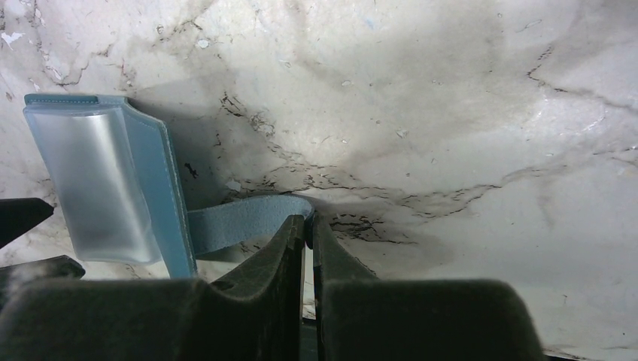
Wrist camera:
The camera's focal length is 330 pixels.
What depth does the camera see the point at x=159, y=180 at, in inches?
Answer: 5.9
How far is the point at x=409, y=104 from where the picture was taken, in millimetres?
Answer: 120
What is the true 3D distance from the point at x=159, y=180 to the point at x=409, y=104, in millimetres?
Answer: 114
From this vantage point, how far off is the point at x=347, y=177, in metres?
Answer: 0.141
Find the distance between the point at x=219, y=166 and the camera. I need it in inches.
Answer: 6.5
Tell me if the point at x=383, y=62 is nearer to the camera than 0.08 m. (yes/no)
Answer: No.
